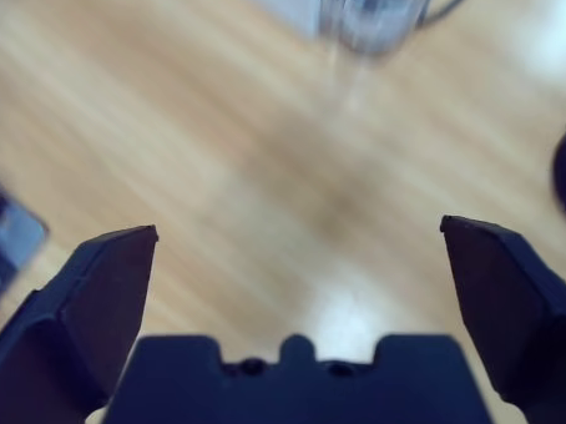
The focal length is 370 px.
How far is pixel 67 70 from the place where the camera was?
0.355 meters

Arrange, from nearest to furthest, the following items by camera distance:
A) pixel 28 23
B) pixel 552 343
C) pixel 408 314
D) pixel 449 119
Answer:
1. pixel 552 343
2. pixel 408 314
3. pixel 449 119
4. pixel 28 23

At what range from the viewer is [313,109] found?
1.110ft

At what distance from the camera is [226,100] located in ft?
1.127

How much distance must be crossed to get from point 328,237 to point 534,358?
0.814 ft

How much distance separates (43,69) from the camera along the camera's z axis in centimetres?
35.7

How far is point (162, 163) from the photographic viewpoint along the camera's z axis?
1.110 feet

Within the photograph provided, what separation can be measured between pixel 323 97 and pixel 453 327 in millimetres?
230

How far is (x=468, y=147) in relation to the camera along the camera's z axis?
1.070 ft

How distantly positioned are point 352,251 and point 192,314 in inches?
5.88

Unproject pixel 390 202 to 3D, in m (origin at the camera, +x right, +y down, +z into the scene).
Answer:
(0.094, -0.008, 0.323)

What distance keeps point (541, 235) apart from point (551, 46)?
169 millimetres

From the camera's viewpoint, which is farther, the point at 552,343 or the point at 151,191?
the point at 151,191

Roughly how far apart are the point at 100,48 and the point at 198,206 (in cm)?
17.2

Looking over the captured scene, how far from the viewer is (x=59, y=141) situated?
13.64 inches

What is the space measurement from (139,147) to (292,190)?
0.142m

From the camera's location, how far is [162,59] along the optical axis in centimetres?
35.2

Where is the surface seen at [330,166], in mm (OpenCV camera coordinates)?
(42, -40, 330)

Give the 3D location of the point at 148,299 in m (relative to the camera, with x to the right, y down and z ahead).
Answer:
(-0.117, 0.077, 0.321)

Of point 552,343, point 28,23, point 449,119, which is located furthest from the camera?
point 28,23

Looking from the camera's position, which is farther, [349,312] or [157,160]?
[157,160]

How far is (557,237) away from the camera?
31.1 centimetres
